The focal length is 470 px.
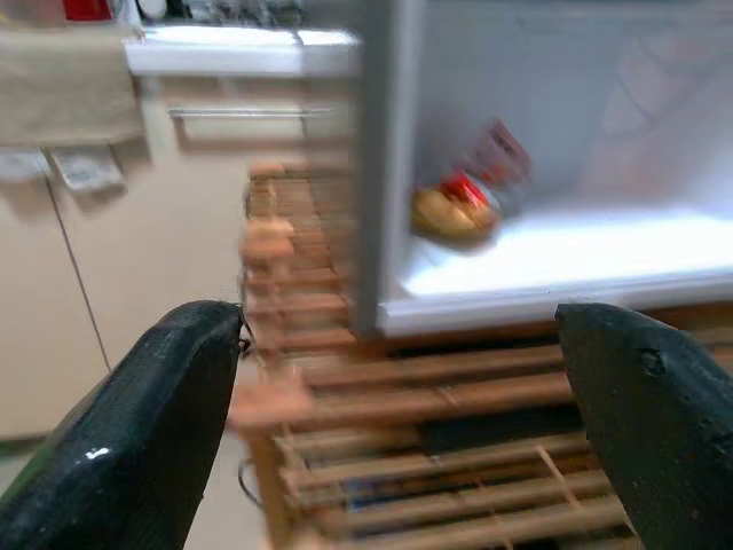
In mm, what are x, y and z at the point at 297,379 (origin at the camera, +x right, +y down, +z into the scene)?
(-47, 74, 312)

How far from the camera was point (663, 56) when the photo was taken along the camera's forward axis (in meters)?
0.49

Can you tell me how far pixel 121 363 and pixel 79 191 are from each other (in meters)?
0.74

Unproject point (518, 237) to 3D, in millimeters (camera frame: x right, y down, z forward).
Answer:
(140, -30, 429)

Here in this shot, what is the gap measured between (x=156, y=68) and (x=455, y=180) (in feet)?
1.50

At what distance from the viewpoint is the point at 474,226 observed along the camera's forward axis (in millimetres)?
390

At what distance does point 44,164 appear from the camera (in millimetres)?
642

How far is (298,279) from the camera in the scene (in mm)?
432

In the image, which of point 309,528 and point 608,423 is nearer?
point 608,423

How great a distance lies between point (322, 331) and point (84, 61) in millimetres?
502

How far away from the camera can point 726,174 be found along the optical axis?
0.45 meters

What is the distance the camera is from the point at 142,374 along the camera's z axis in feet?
0.21

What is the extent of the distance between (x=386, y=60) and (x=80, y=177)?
590 millimetres

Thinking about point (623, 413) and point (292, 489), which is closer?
point (623, 413)

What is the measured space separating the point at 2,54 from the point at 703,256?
2.652 ft

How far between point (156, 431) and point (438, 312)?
305mm

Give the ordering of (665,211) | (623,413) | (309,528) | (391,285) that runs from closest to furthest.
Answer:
(623,413) < (391,285) < (309,528) < (665,211)

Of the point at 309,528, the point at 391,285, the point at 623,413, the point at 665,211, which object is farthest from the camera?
the point at 665,211

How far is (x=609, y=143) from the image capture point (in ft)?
1.78

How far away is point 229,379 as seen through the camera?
9.3cm

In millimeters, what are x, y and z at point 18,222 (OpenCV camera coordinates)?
(-522, -71, 689)

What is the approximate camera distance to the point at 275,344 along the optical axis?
0.35m
